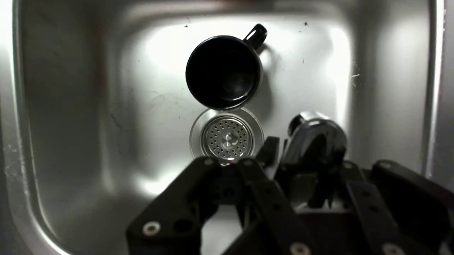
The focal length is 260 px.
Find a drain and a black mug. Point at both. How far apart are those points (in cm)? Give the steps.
Drain: at (226, 137), depth ≈ 43.4 cm
Black mug: at (224, 70), depth ≈ 37.1 cm
Difference in the image plane ≈ 9.9 cm
Depth difference = 43.4 − 37.1 = 6.3 cm
Straight-line distance = √(difference in the image plane² + depth difference²) = √(9.9² + 6.3²) = 11.7 cm
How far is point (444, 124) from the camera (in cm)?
24.3
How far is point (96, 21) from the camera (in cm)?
39.0
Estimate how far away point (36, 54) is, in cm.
30.1
